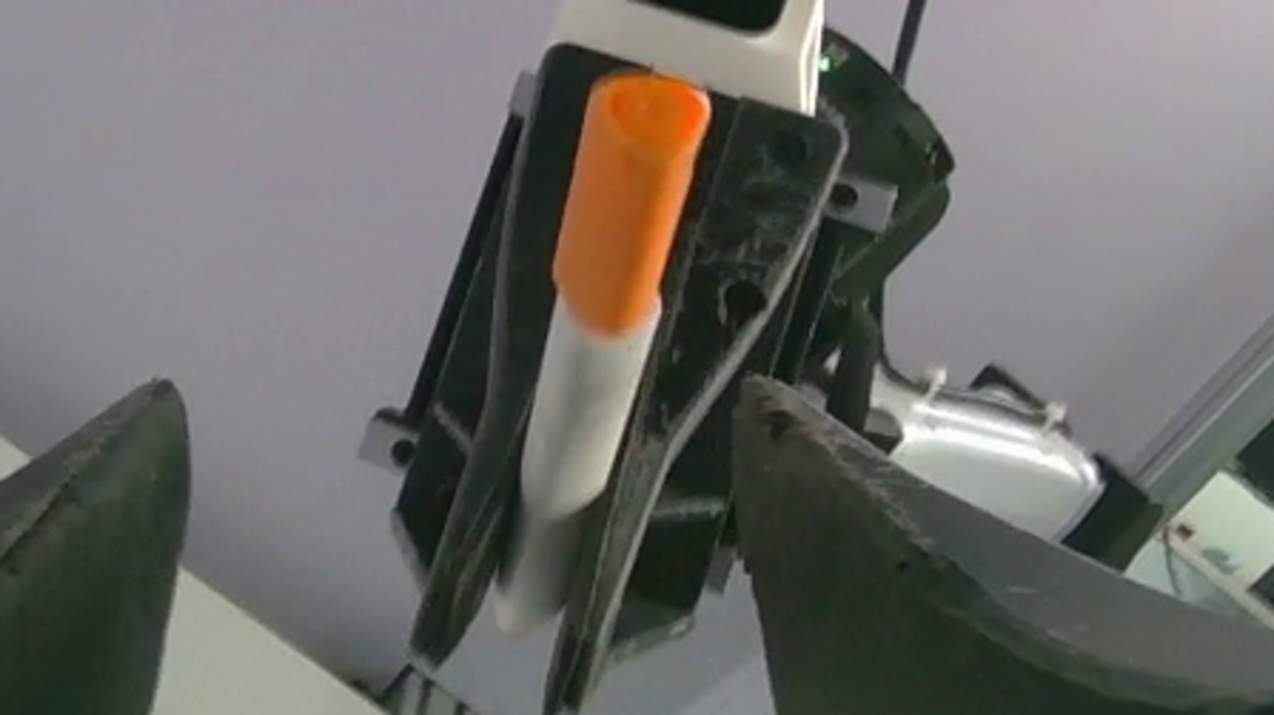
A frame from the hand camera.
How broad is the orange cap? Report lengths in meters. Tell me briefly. Around 0.012 metres, I'd say.
